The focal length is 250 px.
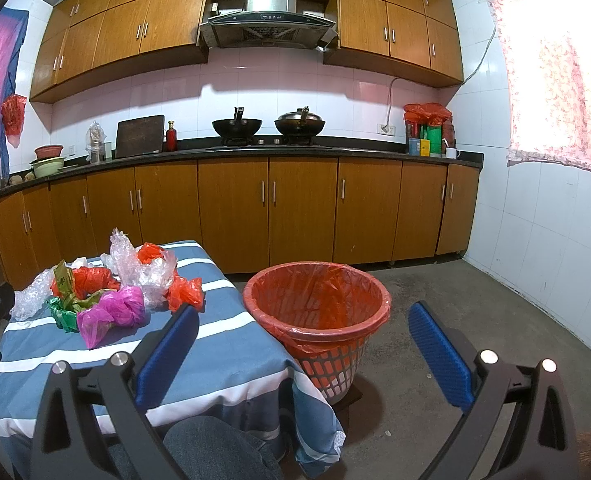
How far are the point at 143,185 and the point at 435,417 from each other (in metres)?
1.681

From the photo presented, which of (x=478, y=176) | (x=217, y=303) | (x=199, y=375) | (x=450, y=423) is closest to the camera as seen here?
(x=199, y=375)

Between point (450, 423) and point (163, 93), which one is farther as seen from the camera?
point (163, 93)

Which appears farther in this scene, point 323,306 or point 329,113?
point 329,113

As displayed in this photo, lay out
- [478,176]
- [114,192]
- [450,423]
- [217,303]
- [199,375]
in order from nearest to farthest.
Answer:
[199,375], [217,303], [450,423], [114,192], [478,176]

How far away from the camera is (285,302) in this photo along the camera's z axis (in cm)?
59.6

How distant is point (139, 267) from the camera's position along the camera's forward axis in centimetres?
41.5

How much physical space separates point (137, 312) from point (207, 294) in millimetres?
150

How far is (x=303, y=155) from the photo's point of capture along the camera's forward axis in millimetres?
1285

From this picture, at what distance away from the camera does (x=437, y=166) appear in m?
1.403

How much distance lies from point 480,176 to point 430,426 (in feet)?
5.547

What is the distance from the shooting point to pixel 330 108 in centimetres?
172.2

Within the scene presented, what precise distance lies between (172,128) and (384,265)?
70.69 inches

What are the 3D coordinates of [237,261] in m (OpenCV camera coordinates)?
(-0.332, 0.125, 1.431)

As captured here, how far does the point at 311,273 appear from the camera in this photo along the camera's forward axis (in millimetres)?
606

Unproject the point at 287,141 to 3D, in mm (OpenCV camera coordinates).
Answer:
(-53, -621, 1512)

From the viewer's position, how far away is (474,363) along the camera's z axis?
0.064m

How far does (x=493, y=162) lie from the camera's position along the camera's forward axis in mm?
1317

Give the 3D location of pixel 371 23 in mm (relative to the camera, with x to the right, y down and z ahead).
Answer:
(505, -1487, 1198)

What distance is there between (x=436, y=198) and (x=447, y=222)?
217 millimetres

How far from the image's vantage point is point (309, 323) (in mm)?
631

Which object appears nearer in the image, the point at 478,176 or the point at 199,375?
the point at 199,375

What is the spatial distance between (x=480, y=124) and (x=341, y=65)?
1162 mm
